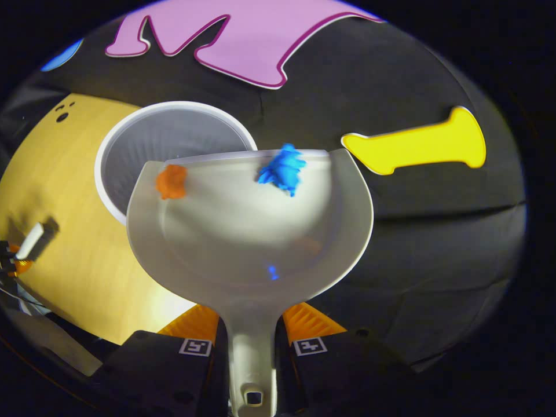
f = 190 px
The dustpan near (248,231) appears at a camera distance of 161mm.
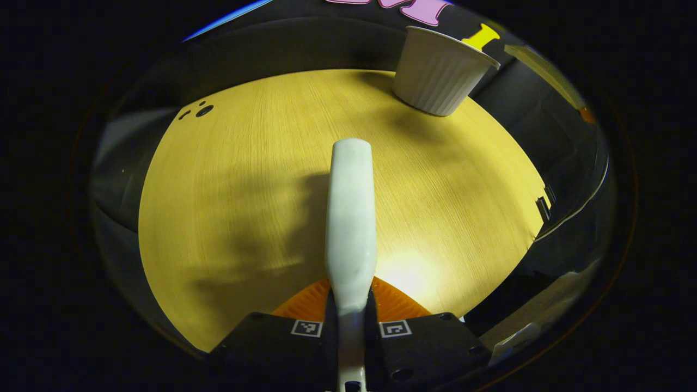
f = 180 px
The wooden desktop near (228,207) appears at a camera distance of 182mm.
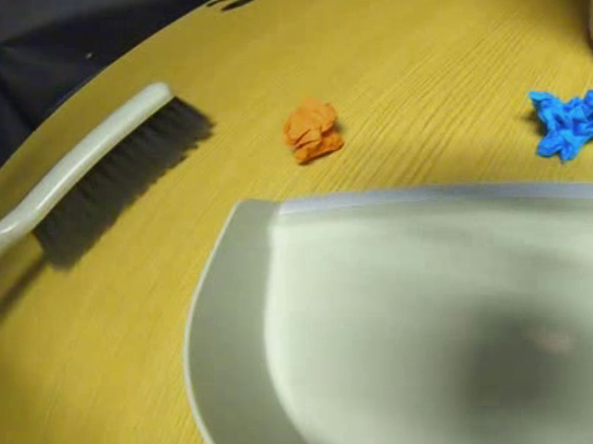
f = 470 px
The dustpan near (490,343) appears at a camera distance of 143mm.
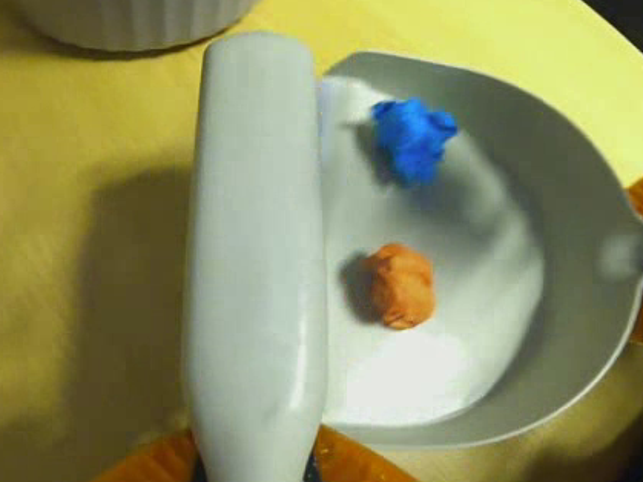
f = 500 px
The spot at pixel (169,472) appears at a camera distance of 110mm.
